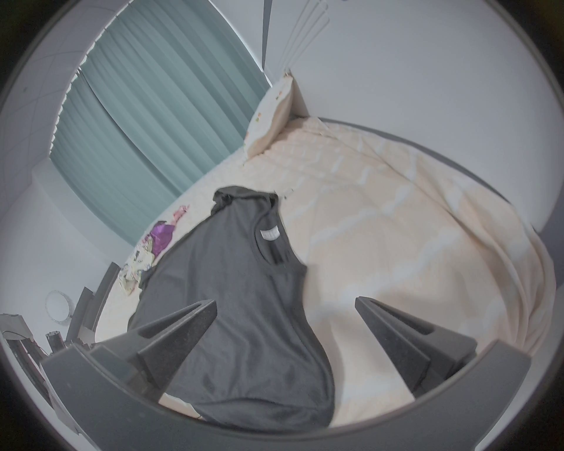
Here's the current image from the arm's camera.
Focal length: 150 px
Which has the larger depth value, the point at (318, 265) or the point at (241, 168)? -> the point at (241, 168)
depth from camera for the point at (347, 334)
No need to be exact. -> 106 millimetres
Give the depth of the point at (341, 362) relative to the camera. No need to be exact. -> 95 millimetres
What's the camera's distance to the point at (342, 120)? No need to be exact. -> 344 millimetres
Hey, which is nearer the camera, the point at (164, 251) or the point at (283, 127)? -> the point at (164, 251)
